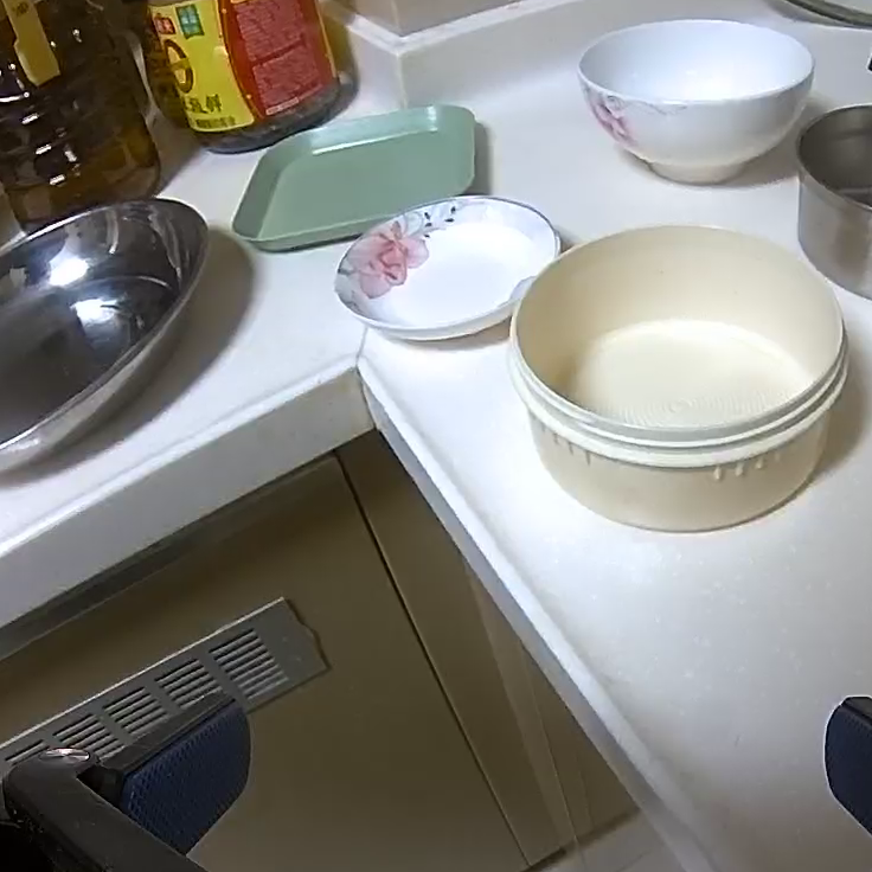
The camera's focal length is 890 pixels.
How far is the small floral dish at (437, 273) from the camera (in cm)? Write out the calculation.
True size ≈ 10.2 cm
Edges: (338, 296), (558, 241)
Size in the image = sqrt((558 - 338)^2 + (296 - 241)^2) = 227 px
Distance from the camera = focal length * true size / size in the image = 890 * 10.2 / 227 = 40.0 cm
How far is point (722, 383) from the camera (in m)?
0.337
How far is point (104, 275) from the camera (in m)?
0.454
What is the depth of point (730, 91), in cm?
45.3
